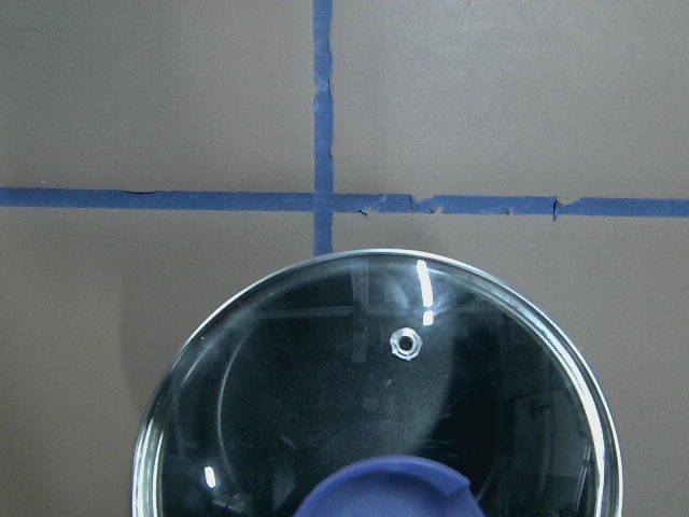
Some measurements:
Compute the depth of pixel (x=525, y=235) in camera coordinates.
27.1 cm
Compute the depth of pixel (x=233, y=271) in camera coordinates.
26.6 cm
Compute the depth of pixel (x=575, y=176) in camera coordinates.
27.2 cm
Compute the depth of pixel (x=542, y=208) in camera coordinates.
27.2 cm
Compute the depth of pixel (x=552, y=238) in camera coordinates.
27.2 cm
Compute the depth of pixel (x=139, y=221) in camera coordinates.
26.4 cm
